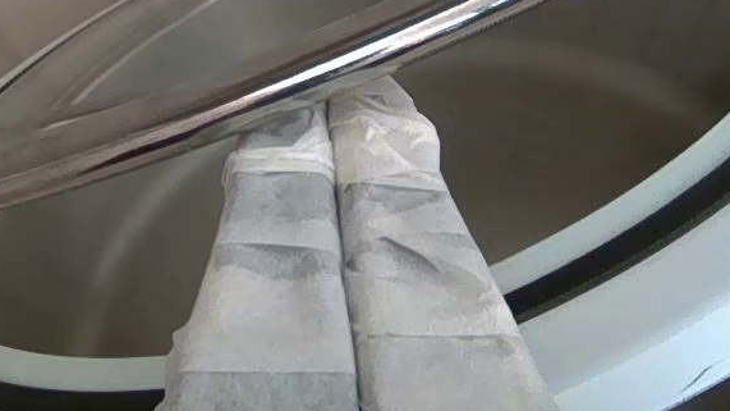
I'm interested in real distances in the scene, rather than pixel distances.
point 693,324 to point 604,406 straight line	0.02 metres.
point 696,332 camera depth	0.13 metres.
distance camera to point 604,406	0.13 metres.
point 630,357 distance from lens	0.13 metres.
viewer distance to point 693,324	0.13 metres.
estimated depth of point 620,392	0.13 metres.
